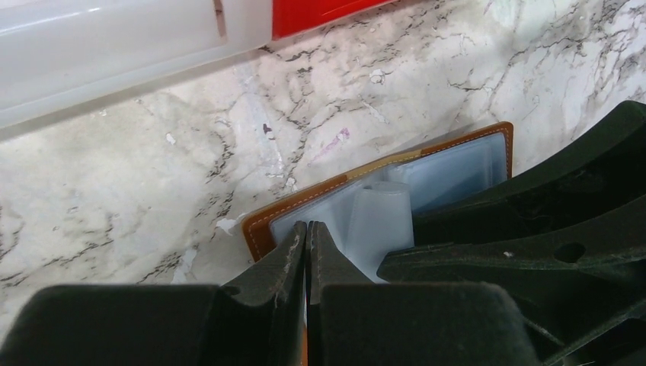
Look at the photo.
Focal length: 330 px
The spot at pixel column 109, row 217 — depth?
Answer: 12.7 centimetres.
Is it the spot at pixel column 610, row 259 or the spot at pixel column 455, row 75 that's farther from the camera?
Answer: The spot at pixel column 455, row 75.
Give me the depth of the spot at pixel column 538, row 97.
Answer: 22.1 centimetres.
